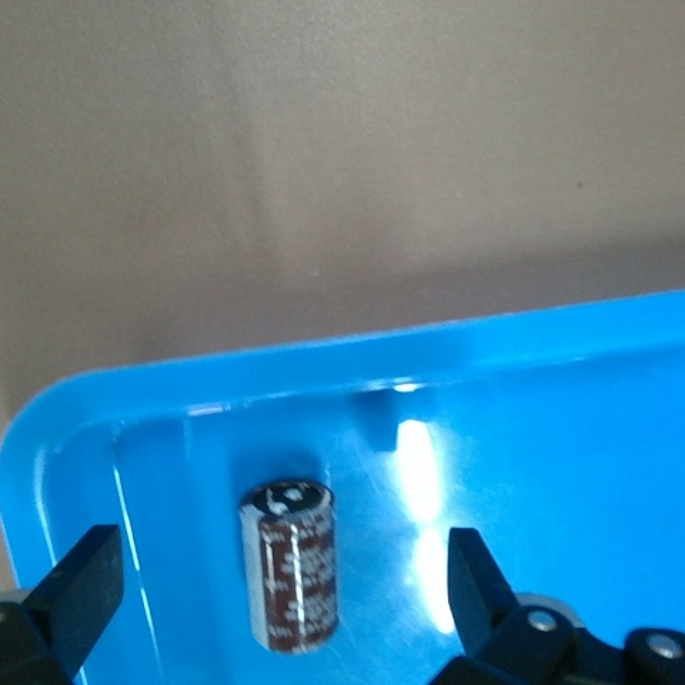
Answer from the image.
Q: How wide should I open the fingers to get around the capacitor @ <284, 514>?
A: about 2.8 cm
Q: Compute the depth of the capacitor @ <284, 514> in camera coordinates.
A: about 16.8 cm
